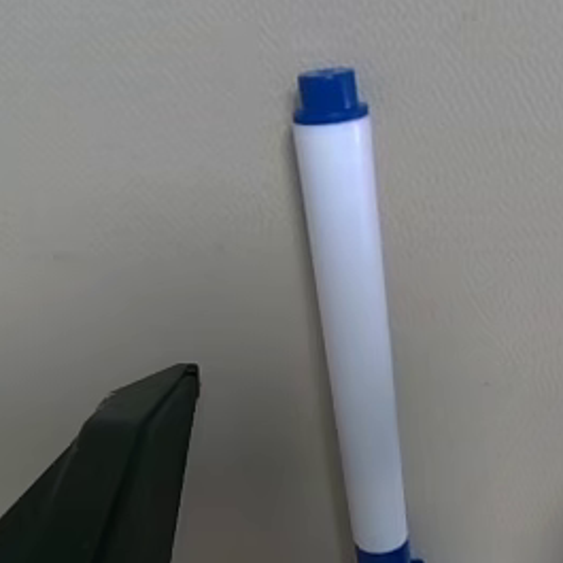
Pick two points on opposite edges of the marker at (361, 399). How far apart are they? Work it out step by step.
True size ≈ 1.0 cm
Edges: (331, 403), (396, 395)
Apparent size = sqrt((396 - 331)^2 + (403 - 395)^2) = 65 px
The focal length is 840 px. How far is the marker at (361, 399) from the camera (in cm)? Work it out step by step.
Depth = focal length * true size / apparent size = 840 * 1.0 / 65 = 12.9 cm
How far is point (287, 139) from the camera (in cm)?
11.4
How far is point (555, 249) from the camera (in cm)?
11.9
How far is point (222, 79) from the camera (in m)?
0.11
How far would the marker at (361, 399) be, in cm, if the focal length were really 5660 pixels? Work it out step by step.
Depth = focal length * true size / apparent size = 5660 * 1.0 / 65 = 87.1 cm
